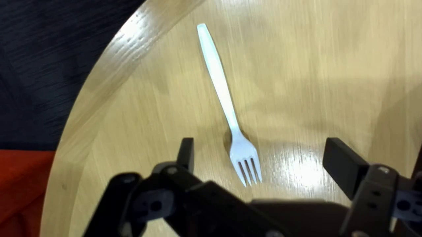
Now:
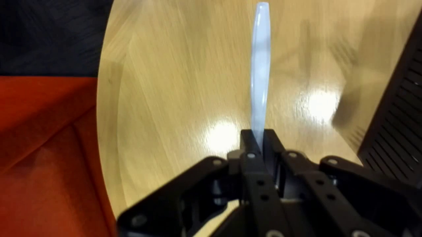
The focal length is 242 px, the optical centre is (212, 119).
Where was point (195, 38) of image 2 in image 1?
[177, 138]
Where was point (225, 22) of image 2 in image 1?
[214, 121]
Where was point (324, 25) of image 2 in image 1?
[331, 128]
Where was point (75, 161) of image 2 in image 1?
out of view
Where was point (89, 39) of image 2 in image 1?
[60, 107]
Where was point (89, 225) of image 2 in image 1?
out of view
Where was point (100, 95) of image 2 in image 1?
[49, 203]
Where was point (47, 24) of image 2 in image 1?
[15, 91]
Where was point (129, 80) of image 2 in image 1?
[89, 184]
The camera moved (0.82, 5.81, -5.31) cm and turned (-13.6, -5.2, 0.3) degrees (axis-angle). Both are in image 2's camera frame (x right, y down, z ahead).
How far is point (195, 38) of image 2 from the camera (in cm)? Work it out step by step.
In image 1: (177, 138)
Lens distortion: small
With the camera's turn undone = (177, 138) rotated by (13.6, 5.2, -0.3) degrees = (199, 80)
Shift in y = 80 − 38 = 42 px
Pixels from centre = 80 − 119 = -39 px
Depth = (focal length × move down − pixels from centre × move ahead) / shift = (242 × 5.81 − (-39) × (-5.31)) / 42 = (1406.02 − 207.09) / 42 = 1198.93 / 42 = 28.5 cm
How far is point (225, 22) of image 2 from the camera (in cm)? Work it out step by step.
In image 1: (214, 121)
Lens distortion: small
With the camera's turn undone = (214, 121) rotated by (13.6, 5.2, -0.3) degrees = (236, 62)
Shift in y = 62 − 22 = 40 px
Pixels from centre = 62 − 119 = -57 px
Depth = (focal length × move down − pixels from centre × move ahead) / shift = (242 × 5.81 − (-57) × (-5.31)) / 40 = (1406.02 − 302.67) / 40 = 1103.35 / 40 = 27.6 cm
